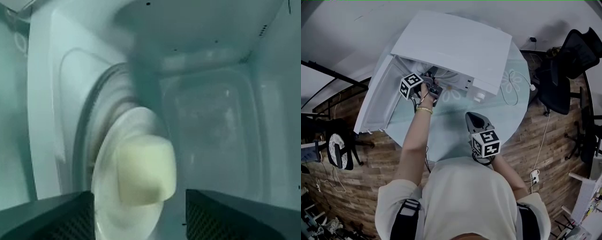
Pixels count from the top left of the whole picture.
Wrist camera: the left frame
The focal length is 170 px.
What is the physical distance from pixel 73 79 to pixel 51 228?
9.8cm

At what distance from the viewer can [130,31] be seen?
0.165 m

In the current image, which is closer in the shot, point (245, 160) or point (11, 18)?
point (11, 18)

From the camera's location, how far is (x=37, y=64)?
0.352ft

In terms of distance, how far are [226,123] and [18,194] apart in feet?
1.037

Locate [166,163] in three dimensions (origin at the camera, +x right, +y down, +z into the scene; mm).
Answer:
(14, 37, 146)

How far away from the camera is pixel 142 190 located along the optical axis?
13.4 cm

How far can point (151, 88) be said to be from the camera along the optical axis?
28.9cm

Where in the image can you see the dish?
[120, 198]

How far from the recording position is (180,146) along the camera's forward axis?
0.342 metres

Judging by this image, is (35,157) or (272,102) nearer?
(35,157)

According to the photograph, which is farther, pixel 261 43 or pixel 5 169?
pixel 261 43

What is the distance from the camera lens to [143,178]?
0.439 feet

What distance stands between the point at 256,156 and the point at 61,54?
33.1cm

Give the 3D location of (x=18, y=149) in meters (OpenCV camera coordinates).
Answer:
(-0.104, 0.025, 0.116)

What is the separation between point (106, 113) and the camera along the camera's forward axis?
0.490 ft

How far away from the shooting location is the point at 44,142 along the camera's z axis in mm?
105

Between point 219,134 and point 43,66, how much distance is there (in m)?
0.298
